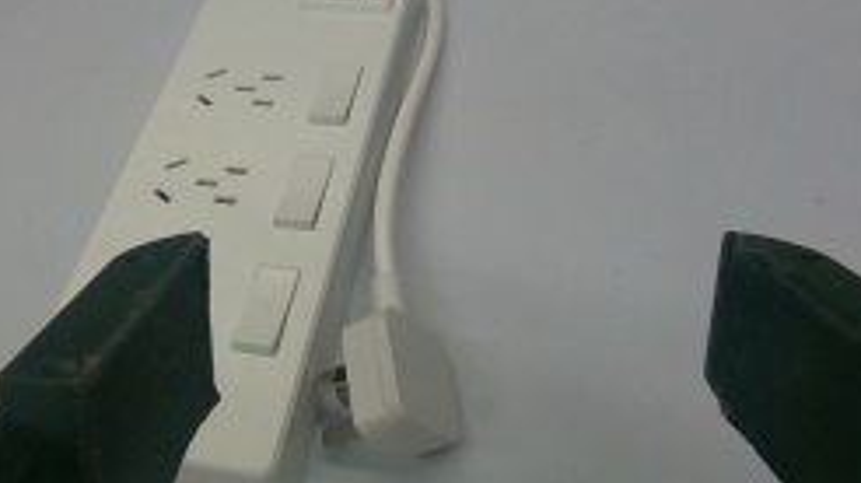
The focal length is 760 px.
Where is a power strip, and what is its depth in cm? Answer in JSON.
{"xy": [253, 162], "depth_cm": 26.1}
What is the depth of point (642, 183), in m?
0.266
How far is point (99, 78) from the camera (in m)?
0.333
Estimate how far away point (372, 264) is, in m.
0.255
